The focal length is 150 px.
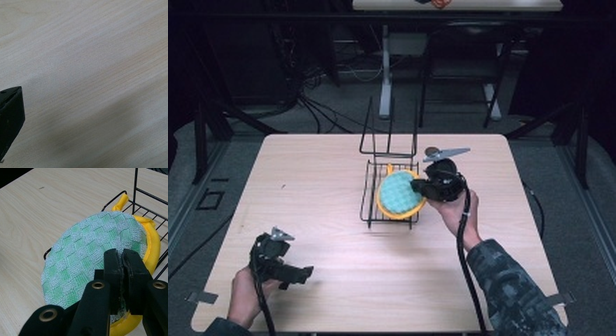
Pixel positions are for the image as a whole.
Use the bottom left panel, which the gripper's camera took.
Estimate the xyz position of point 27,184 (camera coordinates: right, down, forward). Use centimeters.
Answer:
(-15.9, -19.4, 46.3)

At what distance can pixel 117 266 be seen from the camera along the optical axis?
80 mm

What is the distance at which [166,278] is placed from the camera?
225mm

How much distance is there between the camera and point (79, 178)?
424 millimetres

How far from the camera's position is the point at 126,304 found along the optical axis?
0.08 meters

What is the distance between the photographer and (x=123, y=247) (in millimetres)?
103

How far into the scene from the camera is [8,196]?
17.73 inches

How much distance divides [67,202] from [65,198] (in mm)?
18

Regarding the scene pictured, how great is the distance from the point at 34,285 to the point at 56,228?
0.420 feet

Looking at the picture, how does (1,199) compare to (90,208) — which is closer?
(90,208)

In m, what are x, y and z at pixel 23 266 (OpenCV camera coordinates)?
(-0.113, 0.027, 0.307)

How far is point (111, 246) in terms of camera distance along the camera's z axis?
10.5cm

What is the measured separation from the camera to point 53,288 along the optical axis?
4.44 inches

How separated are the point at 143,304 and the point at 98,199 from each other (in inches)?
12.91

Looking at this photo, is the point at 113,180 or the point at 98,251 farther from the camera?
the point at 113,180

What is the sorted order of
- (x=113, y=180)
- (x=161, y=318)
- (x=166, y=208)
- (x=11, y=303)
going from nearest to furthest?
(x=161, y=318), (x=11, y=303), (x=166, y=208), (x=113, y=180)
